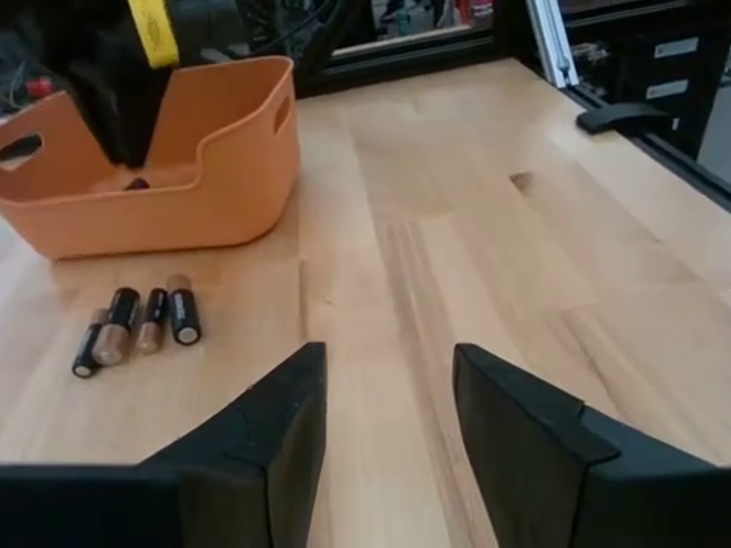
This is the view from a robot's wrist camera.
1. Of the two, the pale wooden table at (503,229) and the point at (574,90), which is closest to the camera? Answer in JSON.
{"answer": "pale wooden table at (503,229)"}
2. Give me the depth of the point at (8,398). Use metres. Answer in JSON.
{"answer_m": 0.233}
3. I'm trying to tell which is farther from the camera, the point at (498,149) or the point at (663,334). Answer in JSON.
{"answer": "point at (498,149)"}
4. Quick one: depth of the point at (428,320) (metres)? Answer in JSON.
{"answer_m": 0.233}
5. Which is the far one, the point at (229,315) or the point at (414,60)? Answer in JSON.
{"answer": "point at (414,60)"}
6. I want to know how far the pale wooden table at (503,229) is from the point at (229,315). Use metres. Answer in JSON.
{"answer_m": 0.159}
